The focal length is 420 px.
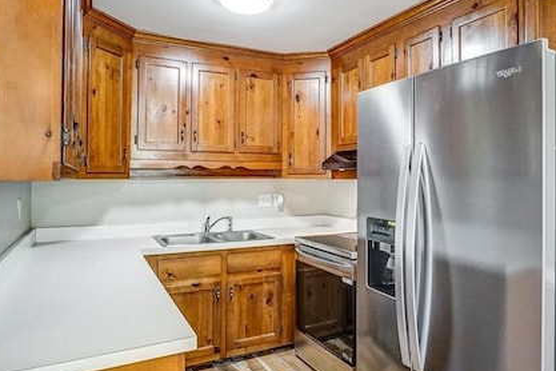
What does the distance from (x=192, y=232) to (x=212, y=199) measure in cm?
32

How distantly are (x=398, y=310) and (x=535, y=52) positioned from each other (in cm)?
100

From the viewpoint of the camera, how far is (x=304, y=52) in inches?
131

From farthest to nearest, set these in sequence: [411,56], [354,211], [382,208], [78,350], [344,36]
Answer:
[354,211] > [344,36] > [411,56] > [382,208] > [78,350]

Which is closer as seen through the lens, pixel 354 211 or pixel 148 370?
pixel 148 370

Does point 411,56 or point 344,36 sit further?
point 344,36

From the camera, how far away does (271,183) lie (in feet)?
12.4

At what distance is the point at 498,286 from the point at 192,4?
2149 millimetres

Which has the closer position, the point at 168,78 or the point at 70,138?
the point at 70,138

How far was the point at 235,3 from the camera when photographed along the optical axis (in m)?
2.36

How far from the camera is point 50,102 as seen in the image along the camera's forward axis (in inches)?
38.1

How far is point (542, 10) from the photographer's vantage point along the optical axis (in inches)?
67.6

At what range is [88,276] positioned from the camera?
6.33ft

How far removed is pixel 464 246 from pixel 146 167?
230cm

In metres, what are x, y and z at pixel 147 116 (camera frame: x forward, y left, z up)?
(3.04, 0.87, 0.46)

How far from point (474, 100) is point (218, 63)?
89.0 inches

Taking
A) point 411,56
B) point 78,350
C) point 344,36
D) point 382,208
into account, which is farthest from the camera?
point 344,36

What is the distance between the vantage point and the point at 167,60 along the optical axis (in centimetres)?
309

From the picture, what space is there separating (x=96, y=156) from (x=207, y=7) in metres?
1.13

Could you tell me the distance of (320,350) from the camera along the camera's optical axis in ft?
8.94

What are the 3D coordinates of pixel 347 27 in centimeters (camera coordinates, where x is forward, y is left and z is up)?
(275, -46, 102)

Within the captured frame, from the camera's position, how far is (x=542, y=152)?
1.13 metres

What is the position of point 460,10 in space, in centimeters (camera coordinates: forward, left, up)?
(210, -93, 89)
